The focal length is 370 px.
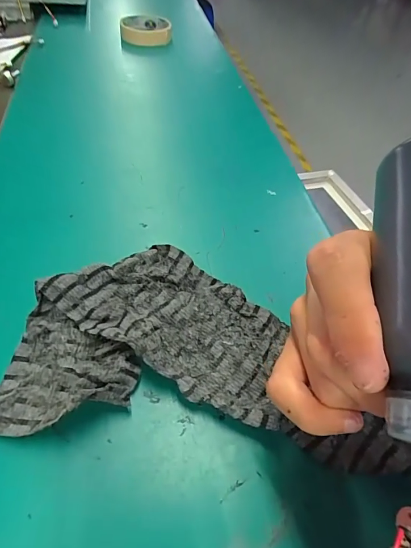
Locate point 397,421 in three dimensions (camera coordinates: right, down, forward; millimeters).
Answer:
(58, 45, 113)

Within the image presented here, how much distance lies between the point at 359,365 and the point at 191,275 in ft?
0.550

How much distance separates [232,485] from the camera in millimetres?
190

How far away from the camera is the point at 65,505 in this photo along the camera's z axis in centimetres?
18.2

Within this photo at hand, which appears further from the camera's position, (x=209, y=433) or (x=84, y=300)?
(x=84, y=300)

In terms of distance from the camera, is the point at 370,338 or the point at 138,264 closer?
the point at 370,338

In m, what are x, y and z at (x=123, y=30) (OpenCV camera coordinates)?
(-0.135, -0.402, 0.612)

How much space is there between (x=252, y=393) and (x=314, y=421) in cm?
7.2

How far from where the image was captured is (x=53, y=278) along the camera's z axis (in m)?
0.243

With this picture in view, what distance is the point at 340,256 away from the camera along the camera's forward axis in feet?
0.413

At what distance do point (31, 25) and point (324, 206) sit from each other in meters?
0.774

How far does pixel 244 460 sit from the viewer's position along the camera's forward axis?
7.76 inches

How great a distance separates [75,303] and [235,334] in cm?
10.7

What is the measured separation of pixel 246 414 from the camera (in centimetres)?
20.4

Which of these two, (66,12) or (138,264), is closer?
(138,264)

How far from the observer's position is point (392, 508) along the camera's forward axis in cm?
18.8

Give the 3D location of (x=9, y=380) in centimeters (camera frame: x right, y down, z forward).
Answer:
(-11.4, 6.2, 21.5)

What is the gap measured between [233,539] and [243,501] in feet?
0.056

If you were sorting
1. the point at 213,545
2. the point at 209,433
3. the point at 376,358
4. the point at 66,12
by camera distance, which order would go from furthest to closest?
1. the point at 66,12
2. the point at 209,433
3. the point at 213,545
4. the point at 376,358

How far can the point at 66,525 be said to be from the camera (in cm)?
17.6

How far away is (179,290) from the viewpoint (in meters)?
0.262

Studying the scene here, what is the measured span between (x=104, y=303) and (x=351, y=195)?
3.054ft

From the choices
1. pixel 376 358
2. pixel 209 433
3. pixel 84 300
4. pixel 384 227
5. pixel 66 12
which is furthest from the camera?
pixel 66 12
